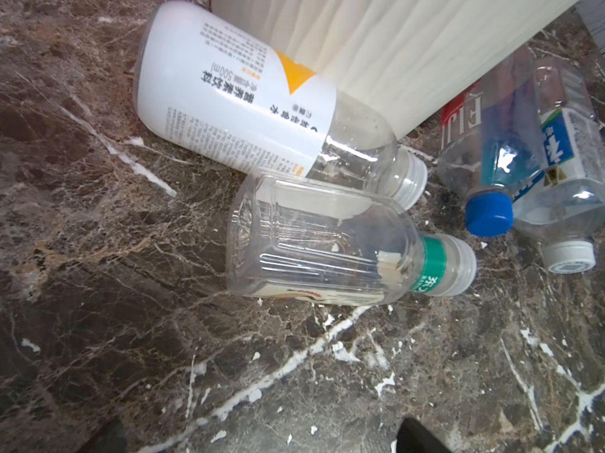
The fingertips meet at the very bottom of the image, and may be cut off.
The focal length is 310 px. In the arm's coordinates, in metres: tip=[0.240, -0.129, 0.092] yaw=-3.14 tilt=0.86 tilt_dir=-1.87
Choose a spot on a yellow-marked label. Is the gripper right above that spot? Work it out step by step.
Yellow-marked label: at (299, 72)
Going straight down, the gripper lands at: (207, 411)
Offset right in the picture ~ 0.028 m
Offset up in the picture ~ 0.163 m
Picture right, in the arm's axes = (cos(yaw), sin(yaw)) = (cos(-3.14), sin(-3.14)) = (-1.000, -0.002)
Picture up, in the arm's axes = (-sin(yaw), cos(yaw)) = (0.002, -1.000)
Move = offset right * picture right + offset up * picture up = 0.028 * (-1.000, -0.002) + 0.163 * (0.002, -1.000) = (-0.028, -0.163) m
Target = tip + move = (0.240, -0.129) + (-0.028, -0.163) = (0.212, -0.292) m
Length of the move = sqrt((-0.028)**2 + (-0.163)**2) = 0.165 m
Lined up (within 0.02 m)? 0.165 >= 0.02, so no
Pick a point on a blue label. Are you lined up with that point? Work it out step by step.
Blue label: at (558, 143)
Going straight down, the gripper lands at: (207, 411)
Offset right in the picture ~ 0.287 m
Offset up in the picture ~ 0.195 m
Picture right, in the arm's axes = (cos(yaw), sin(yaw)) = (cos(-3.14), sin(-3.14)) = (-1.000, -0.002)
Picture up, in the arm's axes = (-sin(yaw), cos(yaw)) = (0.002, -1.000)
Move = offset right * picture right + offset up * picture up = 0.287 * (-1.000, -0.002) + 0.195 * (0.002, -1.000) = (-0.287, -0.196) m
Target = tip + move = (0.240, -0.129) + (-0.287, -0.196) = (-0.047, -0.325) m
Length of the move = sqrt((-0.287)**2 + (-0.196)**2) = 0.348 m
Lined up (within 0.02 m)? 0.348 >= 0.02, so no
